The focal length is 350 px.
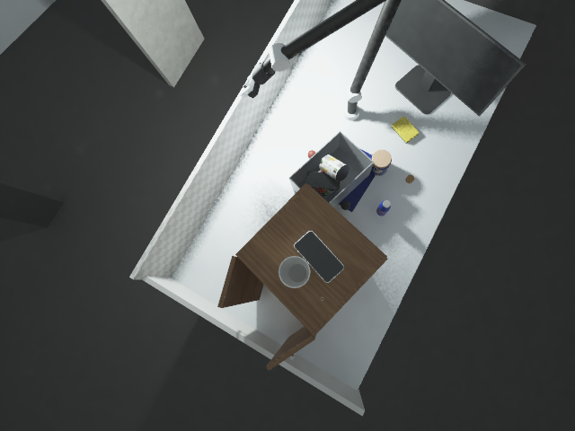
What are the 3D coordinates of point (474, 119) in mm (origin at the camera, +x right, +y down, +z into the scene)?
(862, -440, 1597)

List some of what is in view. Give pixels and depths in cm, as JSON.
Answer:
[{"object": "sponge", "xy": [405, 129], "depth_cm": 159.8}, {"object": "can", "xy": [333, 168], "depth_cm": 141.8}, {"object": "monitor", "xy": [449, 57], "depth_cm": 135.9}, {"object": "cup", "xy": [294, 271], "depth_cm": 99.5}]

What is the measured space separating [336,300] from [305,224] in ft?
0.758

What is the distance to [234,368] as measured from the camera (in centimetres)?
230.1

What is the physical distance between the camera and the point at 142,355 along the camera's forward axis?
2389 millimetres

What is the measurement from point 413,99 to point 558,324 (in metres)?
1.692

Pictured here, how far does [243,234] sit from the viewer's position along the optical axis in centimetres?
161.9

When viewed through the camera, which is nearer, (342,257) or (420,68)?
(342,257)

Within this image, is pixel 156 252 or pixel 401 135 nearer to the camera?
pixel 156 252

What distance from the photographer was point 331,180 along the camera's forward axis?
58.50 inches

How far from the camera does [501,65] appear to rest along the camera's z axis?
1.192m

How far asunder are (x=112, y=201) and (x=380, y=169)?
2.075 meters

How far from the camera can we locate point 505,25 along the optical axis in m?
1.670

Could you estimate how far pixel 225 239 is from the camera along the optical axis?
1625mm

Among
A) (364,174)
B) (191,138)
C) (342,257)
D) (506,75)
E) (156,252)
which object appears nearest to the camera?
(342,257)

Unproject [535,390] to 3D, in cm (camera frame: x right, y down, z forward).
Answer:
(148.1, 104.5, 207.6)

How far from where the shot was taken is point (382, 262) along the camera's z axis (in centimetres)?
97.4

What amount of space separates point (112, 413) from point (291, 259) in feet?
7.256
